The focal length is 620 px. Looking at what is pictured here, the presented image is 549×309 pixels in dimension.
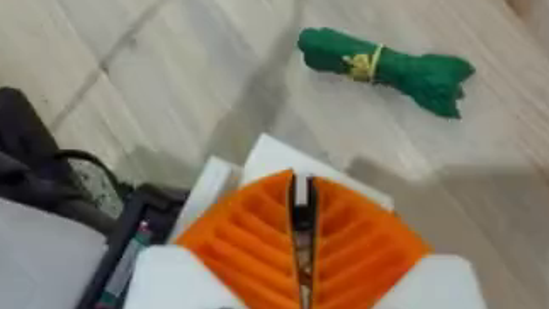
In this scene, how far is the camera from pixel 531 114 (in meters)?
0.354

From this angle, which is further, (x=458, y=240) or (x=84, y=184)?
(x=84, y=184)

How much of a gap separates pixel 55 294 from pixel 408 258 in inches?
4.96

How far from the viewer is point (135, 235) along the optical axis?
21.8cm

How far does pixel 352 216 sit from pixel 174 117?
0.911 ft

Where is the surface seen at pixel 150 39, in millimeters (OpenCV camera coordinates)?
(-84, -78, 425)

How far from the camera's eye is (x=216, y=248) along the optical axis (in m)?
0.143

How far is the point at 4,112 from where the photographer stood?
44.2 cm

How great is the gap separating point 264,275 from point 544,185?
266mm

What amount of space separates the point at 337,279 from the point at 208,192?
0.300ft

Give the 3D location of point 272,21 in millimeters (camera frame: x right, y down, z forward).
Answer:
(-1, -86, 401)

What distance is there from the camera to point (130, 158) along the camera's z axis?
1.398ft

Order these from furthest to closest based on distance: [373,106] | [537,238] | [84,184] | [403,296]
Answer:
[84,184], [373,106], [537,238], [403,296]

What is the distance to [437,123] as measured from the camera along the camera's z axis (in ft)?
1.210

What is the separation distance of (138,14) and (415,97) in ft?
0.650

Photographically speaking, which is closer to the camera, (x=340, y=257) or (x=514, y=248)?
(x=340, y=257)

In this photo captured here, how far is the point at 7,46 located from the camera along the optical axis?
45.8 centimetres

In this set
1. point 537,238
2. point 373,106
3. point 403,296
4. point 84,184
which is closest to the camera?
point 403,296

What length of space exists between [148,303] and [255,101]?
0.932ft

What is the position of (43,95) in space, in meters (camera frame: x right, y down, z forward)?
(-0.164, -0.042, 0.448)

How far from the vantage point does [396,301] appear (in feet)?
0.416

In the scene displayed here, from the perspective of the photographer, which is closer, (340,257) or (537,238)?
(340,257)

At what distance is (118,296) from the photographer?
21.5 centimetres
